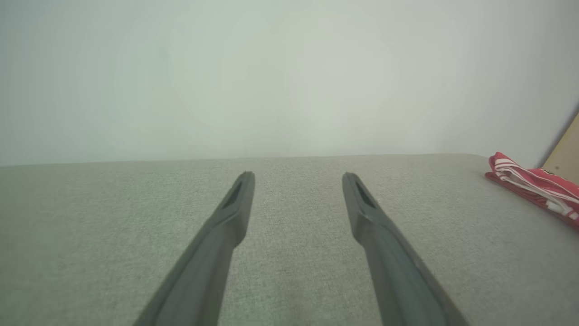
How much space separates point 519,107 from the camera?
29.15 inches

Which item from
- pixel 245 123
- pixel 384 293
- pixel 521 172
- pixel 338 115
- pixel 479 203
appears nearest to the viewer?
pixel 384 293

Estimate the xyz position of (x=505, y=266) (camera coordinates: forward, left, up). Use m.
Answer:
(0.191, -0.199, -0.088)

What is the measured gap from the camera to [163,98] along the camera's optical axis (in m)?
0.418

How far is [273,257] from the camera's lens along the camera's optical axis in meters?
0.173

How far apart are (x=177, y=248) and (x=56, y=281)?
0.253 ft

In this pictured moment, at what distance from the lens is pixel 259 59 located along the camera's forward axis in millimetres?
439

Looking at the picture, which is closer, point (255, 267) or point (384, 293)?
point (384, 293)

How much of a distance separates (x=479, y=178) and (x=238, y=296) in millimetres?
414

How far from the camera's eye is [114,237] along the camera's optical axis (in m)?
0.172

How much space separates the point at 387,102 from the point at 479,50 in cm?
31.0

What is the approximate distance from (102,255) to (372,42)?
58.9cm

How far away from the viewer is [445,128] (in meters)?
0.679

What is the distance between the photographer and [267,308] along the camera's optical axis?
0.139m

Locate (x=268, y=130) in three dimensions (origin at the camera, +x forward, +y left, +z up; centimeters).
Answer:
(51.4, 5.2, 9.9)

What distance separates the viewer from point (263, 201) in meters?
0.236
